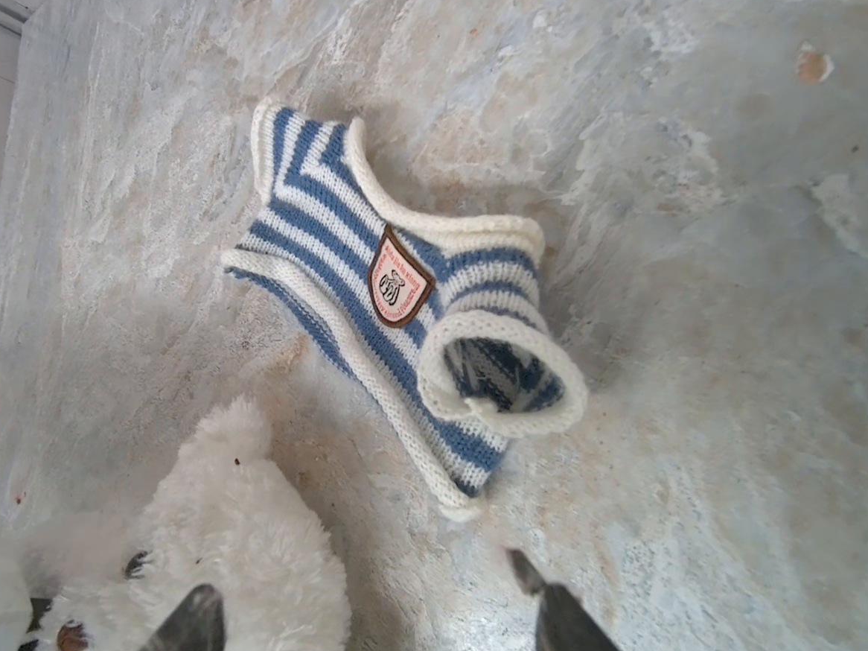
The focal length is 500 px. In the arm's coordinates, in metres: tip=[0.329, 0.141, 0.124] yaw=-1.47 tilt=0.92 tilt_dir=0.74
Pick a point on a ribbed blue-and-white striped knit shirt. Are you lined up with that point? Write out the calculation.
Ribbed blue-and-white striped knit shirt: at (412, 292)
Spot straight below the gripper: (551, 538)
Gap right in the picture ≈ -0.043 m
Gap up in the picture ≈ 0.088 m
Picture right, in the arm's axes = (cos(yaw), sin(yaw)) = (cos(-1.47), sin(-1.47)) = (0.101, -0.995)
Picture up, in the arm's axes = (-sin(yaw), cos(yaw)) = (0.995, 0.101)
Move = gap right × picture right + gap up × picture up = -0.043 × (0.101, -0.995) + 0.088 × (0.995, 0.101) = (0.083, 0.052) m
Target = tip + move = (0.329, 0.141) + (0.083, 0.052) = (0.412, 0.193) m
Length of the move = √(0.083² + 0.052²) = 0.098 m
Lined up (within 0.02 m)? 0.098 ≥ 0.02, so no
